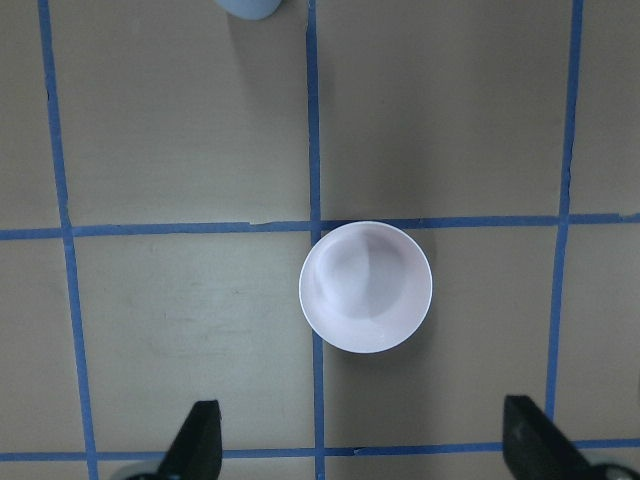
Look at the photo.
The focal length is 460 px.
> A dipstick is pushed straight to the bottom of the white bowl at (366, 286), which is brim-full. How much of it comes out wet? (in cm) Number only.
4
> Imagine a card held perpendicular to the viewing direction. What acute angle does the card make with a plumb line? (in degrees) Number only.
81
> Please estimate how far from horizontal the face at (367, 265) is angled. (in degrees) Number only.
2
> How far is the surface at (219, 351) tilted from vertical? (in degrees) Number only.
90
